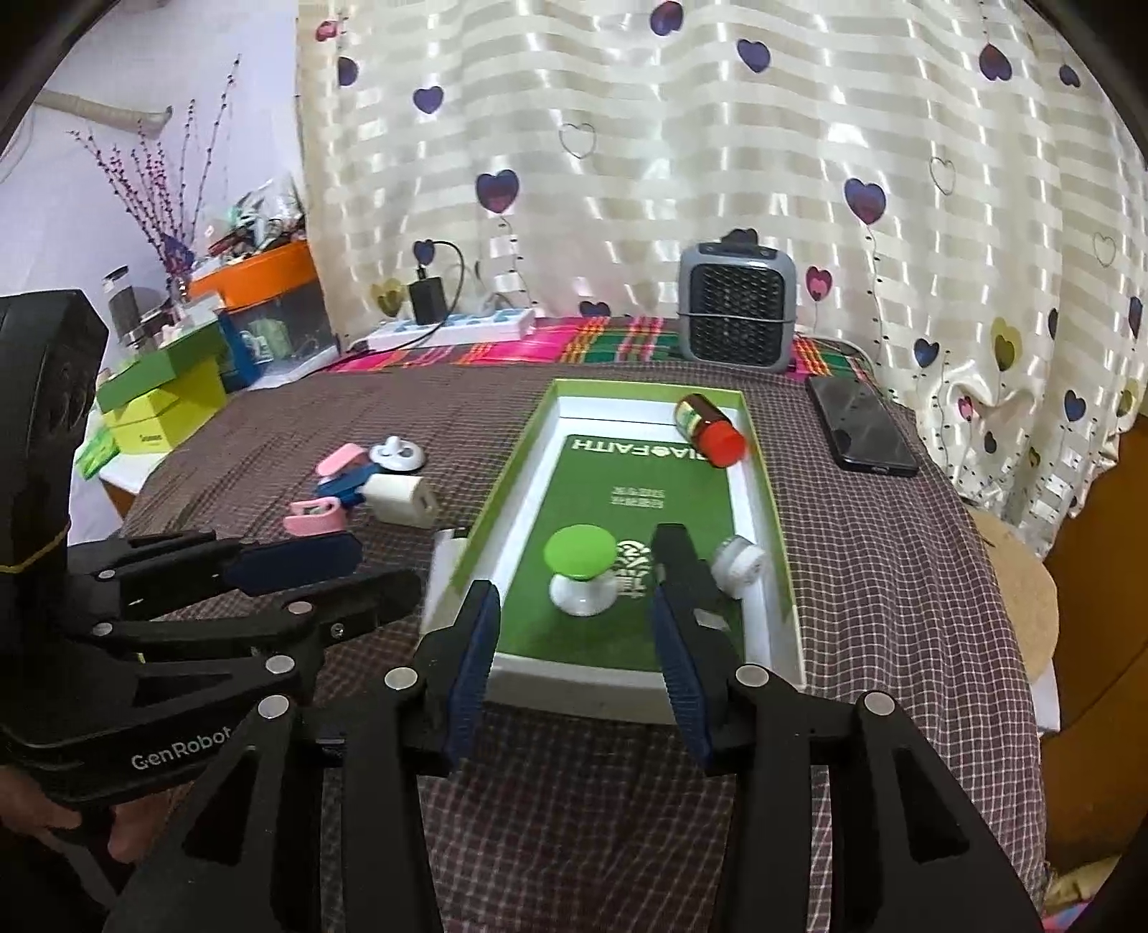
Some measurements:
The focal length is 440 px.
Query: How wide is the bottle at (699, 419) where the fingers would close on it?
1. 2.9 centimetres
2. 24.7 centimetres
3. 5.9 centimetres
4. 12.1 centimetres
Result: 1
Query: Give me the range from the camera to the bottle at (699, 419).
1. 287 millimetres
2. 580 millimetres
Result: 1
